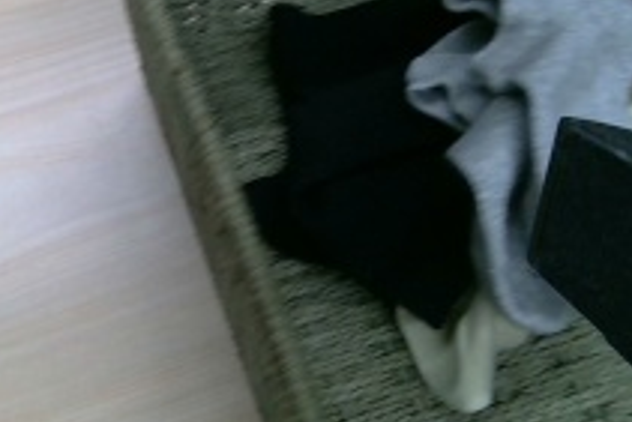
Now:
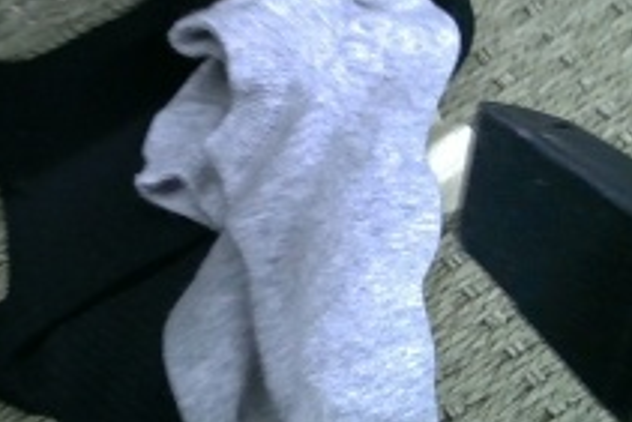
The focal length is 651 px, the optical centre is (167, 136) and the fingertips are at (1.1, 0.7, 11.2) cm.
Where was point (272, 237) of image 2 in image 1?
[535, 109]
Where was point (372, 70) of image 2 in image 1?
[603, 22]
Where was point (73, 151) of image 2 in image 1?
[343, 79]
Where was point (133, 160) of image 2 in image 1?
[395, 84]
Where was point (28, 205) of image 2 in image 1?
[307, 108]
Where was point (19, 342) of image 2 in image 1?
[306, 184]
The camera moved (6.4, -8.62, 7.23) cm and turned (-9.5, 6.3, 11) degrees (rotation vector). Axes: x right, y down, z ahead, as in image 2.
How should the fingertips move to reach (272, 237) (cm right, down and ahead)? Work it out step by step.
In image 1: (535, 109)
Lens distortion: small
Without the rotation = (535, 109) rotated by (9.5, -6.3, -11) degrees = (433, -58)
Parallax in y = -58 - 237 = -295 px
Pixels from centre = -58 - 136 = -194 px
Depth = (focal length * move down - pixels from centre * move ahead) / parallax = (651 * (-8.62) - (-194) * 7.23) / (-295) = (-5611.62 - (-1402.62)) / (-295) = -4209 / (-295) = 14.3 cm
Right of the camera = (x - centre x) * depth / focal length = (272 - 167) * 14.3 / 651 = 2.3 cm
Down from the camera = (y - centre y) * depth / focal length = (237 - 136) * 14.3 / 651 = 2.2 cm
From the fingertips = (right, down, depth) - fingertips = (2.3, 2.2, 14.3) - (1.1, 0.7, 11.2) = (1.2, 1.5, 3.1) cm
If I closed now, would that point be between the fingertips? no
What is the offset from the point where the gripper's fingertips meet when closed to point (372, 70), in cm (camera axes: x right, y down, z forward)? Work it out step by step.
In image 1: (603, 22)
Lens distortion: small
Without the rotation = (603, 22) rotated by (9.5, -6.3, -11) degrees = (487, -157)
Parallax in y = -157 - 70 = -227 px
Pixels from centre = -157 - 136 = -293 px
Depth = (focal length * move down - pixels from centre * move ahead) / parallax = (651 * (-8.62) - (-293) * 7.23) / (-227) = (-5611.62 - (-2118.39)) / (-227) = -3493.23 / (-227) = 15.4 cm
Right of the camera = (x - centre x) * depth / focal length = (372 - 167) * 15.4 / 651 = 4.8 cm
Down from the camera = (y - centre y) * depth / focal length = (70 - 136) * 15.4 / 651 = -1.6 cm
From the fingertips = (right, down, depth) - fingertips = (4.8, -1.6, 15.4) - (1.1, 0.7, 11.2) = (3.7, -2.3, 4.2) cm
If I closed now, would that point be between the fingertips? no
